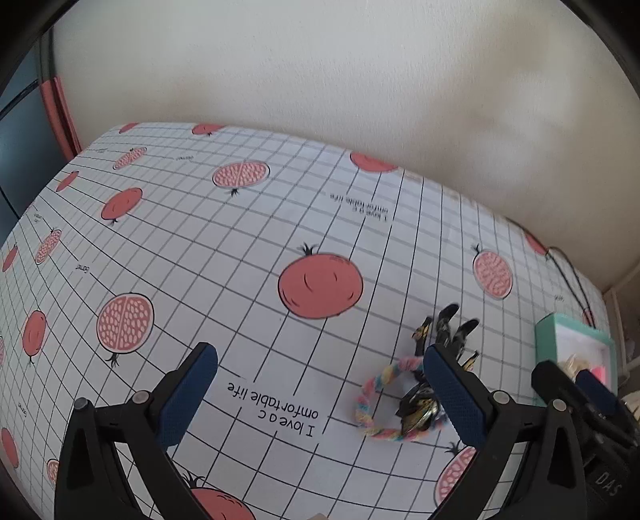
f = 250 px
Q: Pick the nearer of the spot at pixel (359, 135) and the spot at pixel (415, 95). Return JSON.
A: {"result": "spot at pixel (415, 95)"}
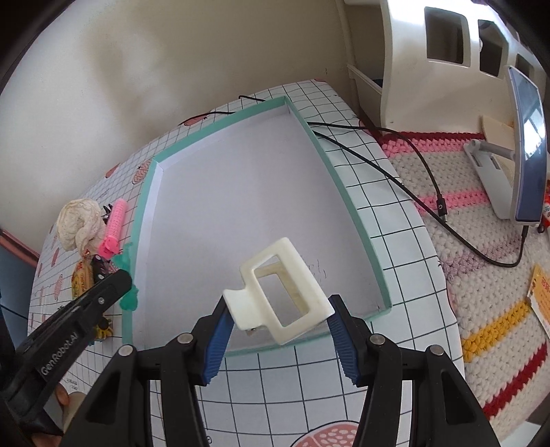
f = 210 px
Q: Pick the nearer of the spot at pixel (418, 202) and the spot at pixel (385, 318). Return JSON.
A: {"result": "spot at pixel (385, 318)"}
